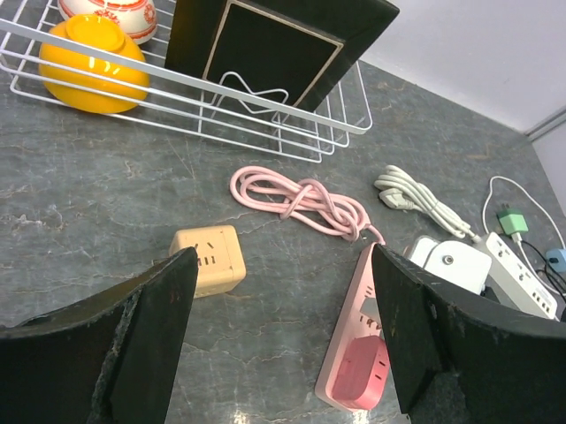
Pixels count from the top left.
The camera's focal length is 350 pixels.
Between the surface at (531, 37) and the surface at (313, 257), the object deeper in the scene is the surface at (531, 37).
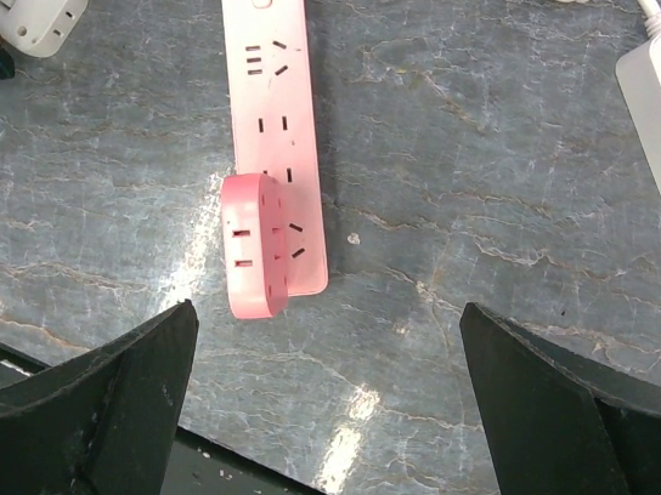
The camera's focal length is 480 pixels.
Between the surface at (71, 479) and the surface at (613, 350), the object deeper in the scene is the surface at (613, 350).
